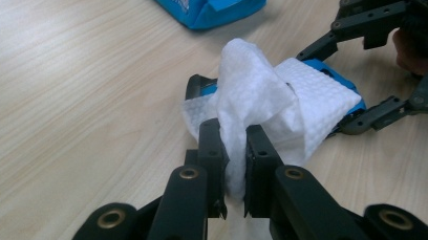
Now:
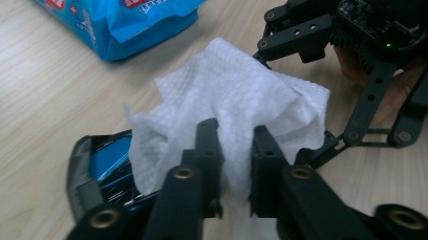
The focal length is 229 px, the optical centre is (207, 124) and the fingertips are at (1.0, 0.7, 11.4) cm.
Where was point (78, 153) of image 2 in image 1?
[193, 85]
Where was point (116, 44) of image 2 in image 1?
[209, 13]
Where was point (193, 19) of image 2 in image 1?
[262, 5]
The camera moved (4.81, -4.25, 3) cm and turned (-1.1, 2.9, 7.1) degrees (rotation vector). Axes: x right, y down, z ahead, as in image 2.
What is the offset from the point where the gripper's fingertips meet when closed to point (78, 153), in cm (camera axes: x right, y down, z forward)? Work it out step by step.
Same point in image 1: (193, 85)
Lens distortion: small
With the camera's turn undone = (193, 85) rotated by (1.1, -2.9, -7.1) degrees = (176, 83)
Disparity in x = 176 - 78 = 98 px
Pixels from centre = 176 - 207 = -31 px
Depth = (focal length * move right - pixels from centre * move ahead) / disparity = (229 * 4.81 - (-31) * 3) / 98 = (1101.49 - (-93)) / 98 = 1194.49 / 98 = 12.2 cm
Right of the camera = (x - centre x) * depth / focal length = (78 - 207) * 12.2 / 229 = -6.9 cm
Down from the camera = (y - centre y) * depth / focal length = (153 - 124) * 12.2 / 229 = 1.5 cm
Offset = (right, down, depth) - fingertips = (-6.9, 1.5, 12.2) - (1.0, 0.7, 11.4) = (-7.9, 0.8, 0.8) cm
Between the fingers? no
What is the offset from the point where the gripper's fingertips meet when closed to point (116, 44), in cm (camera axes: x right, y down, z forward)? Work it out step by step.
Same point in image 1: (209, 13)
Lens distortion: small
With the camera's turn undone = (209, 13) rotated by (1.1, -2.9, -7.1) degrees = (183, 9)
Disparity in x = 183 - 116 = 67 px
Pixels from centre = 183 - 207 = -24 px
Depth = (focal length * move right - pixels from centre * move ahead) / disparity = (229 * 4.81 - (-24) * 3) / 67 = (1101.49 - (-72)) / 67 = 1173.49 / 67 = 17.5 cm
Right of the camera = (x - centre x) * depth / focal length = (116 - 207) * 17.5 / 229 = -7.0 cm
Down from the camera = (y - centre y) * depth / focal length = (44 - 124) * 17.5 / 229 = -6.1 cm
Offset = (right, down, depth) - fingertips = (-7.0, -6.1, 17.5) - (1.0, 0.7, 11.4) = (-8.0, -6.8, 6.1) cm
Between the fingers? no
